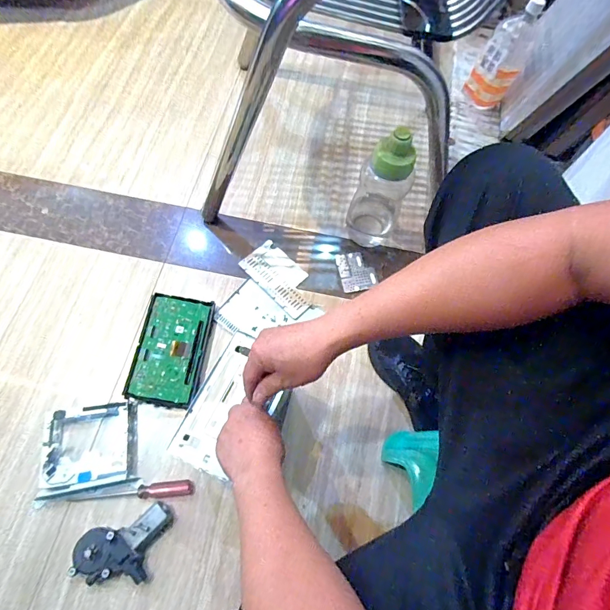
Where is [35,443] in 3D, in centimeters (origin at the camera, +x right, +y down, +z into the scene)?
(-46.6, 24.0, 65.5)

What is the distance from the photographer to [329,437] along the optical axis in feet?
2.27

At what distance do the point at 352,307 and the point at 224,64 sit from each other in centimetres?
103.9

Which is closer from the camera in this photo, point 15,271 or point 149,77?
point 15,271

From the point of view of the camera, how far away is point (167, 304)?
2.453 feet

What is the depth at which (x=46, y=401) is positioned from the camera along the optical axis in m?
0.69

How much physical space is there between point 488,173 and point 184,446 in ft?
1.72

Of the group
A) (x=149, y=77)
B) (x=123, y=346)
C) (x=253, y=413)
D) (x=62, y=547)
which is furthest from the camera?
(x=149, y=77)

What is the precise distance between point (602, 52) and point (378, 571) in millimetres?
966

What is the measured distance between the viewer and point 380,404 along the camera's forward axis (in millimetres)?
722

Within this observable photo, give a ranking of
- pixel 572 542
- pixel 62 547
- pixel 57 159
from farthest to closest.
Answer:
pixel 57 159 → pixel 62 547 → pixel 572 542

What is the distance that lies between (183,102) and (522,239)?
1000mm

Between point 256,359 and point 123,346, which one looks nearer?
point 256,359

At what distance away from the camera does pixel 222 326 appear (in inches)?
30.12

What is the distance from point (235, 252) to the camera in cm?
84.6

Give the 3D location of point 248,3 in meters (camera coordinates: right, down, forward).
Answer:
(-0.078, -0.420, 0.527)

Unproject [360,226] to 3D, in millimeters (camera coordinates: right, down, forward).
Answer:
(125, -177, 850)

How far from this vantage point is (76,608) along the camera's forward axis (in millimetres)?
583

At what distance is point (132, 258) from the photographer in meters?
0.83

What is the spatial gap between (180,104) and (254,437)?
0.94 m

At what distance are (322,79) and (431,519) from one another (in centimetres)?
112.1

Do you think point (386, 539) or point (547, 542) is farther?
point (386, 539)

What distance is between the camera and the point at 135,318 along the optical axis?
2.565 ft
